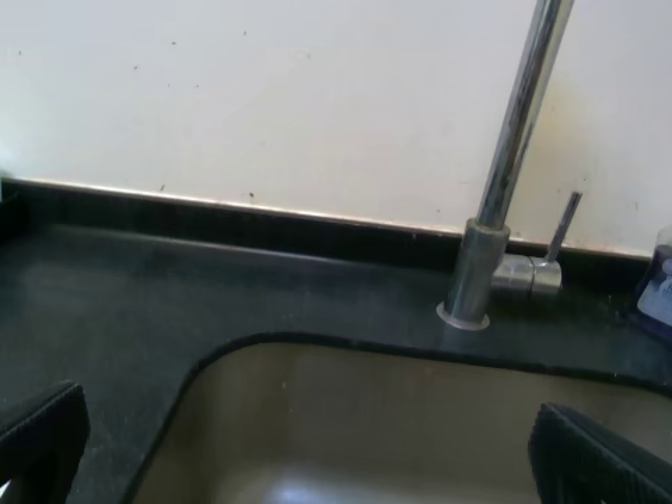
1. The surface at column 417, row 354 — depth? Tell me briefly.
0.408 metres from the camera.
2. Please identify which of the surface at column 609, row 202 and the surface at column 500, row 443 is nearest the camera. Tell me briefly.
Pretty sure it's the surface at column 500, row 443.
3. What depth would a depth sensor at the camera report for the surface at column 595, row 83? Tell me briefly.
Estimated at 0.491 metres.
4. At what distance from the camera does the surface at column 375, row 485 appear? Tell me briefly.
Roughly 0.429 metres.
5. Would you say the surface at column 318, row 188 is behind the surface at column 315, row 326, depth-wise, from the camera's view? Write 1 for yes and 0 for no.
1
